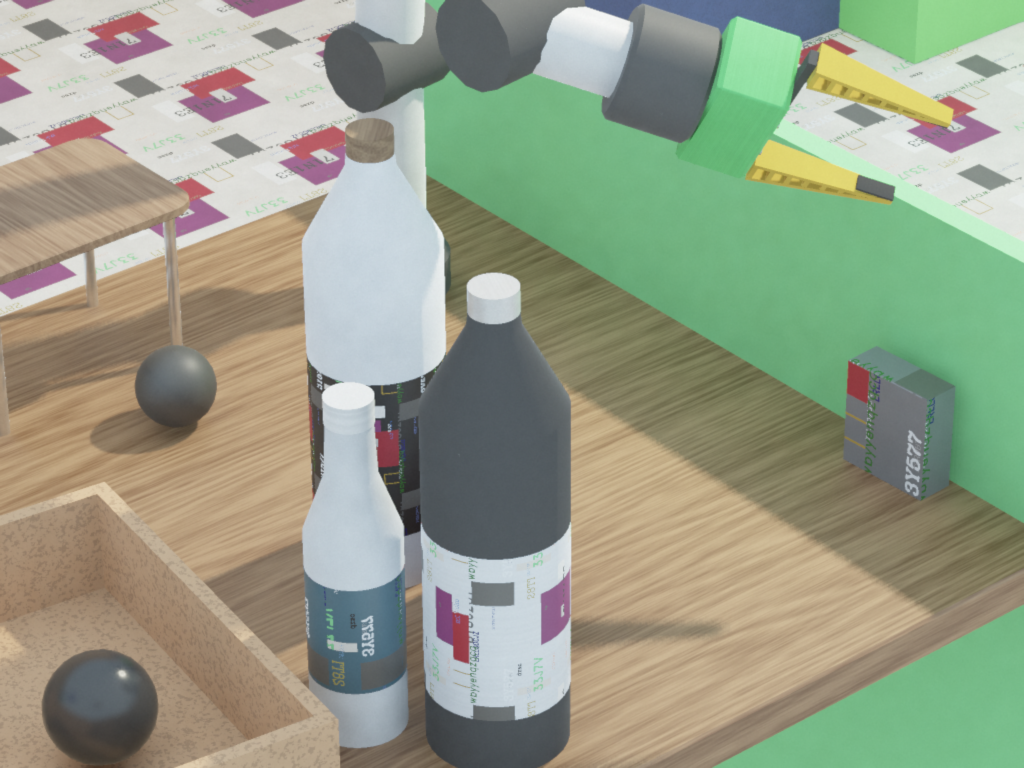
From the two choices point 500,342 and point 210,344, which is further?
point 210,344

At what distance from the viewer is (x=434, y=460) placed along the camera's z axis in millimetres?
2019

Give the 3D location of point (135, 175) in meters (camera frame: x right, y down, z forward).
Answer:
(-0.265, -0.147, 2.494)

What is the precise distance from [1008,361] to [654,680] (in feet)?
1.07

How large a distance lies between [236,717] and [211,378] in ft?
1.17

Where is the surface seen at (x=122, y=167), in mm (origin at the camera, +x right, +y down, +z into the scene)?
(-276, -153, 2505)

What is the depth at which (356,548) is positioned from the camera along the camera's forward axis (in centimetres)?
206.6

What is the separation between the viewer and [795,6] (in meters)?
4.32

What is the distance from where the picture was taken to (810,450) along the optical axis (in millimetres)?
2423

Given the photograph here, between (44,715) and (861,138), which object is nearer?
(44,715)

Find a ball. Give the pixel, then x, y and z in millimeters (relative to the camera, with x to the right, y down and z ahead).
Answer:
[175,386], at (-230, 2, 2417)

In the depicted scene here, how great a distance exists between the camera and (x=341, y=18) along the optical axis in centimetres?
442.2

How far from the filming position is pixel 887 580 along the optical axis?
2288mm

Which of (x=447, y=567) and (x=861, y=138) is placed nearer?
(x=447, y=567)

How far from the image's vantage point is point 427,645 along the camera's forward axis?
2.10 meters

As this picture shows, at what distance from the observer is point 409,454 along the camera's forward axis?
223.3 centimetres

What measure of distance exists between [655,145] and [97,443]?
450 mm

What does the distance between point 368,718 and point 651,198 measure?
56.9 centimetres
